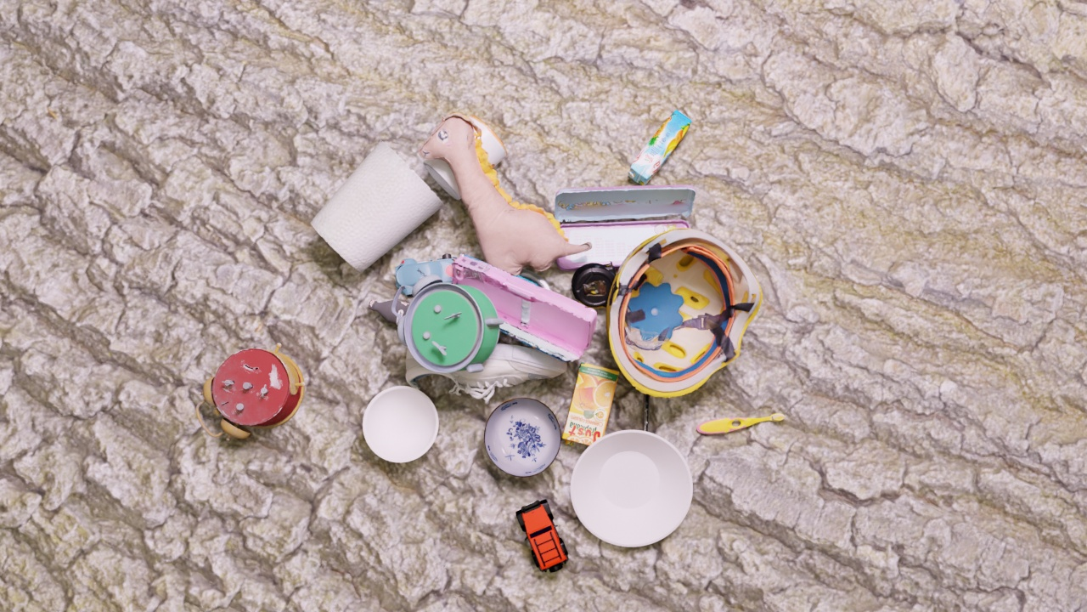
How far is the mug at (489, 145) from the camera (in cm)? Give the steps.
Endpoints: (432, 178), (489, 126)
Actual size ≈ 11.9 cm
Apparent size = √((489 - 432)² + (178 - 126)²) = 77 px
Focal length ≈ 780 px
Depth = focal length × actual size / apparent size = 780 × 11.9 / 77 = 120.5 cm
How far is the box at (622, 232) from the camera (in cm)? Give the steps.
Endpoints: (553, 212), (692, 206)
Actual size ≈ 21.4 cm
Apparent size = √((692 - 553)² + (212 - 206)²) = 139 px
Depth = focal length × actual size / apparent size = 780 × 21.4 / 139 = 120.1 cm
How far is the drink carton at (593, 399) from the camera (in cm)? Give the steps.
Endpoints: (599, 366), (580, 443)
Actual size ≈ 11.9 cm
Apparent size = √((599 - 580)² + (443 - 366)²) = 79 px
Depth = focal length × actual size / apparent size = 780 × 11.9 / 79 = 117.5 cm
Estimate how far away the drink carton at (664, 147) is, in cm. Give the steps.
Endpoints: (686, 115), (632, 182)
Actual size ≈ 13.5 cm
Apparent size = √((686 - 632)² + (182 - 115)²) = 86 px
Depth = focal length × actual size / apparent size = 780 × 13.5 / 86 = 122.4 cm
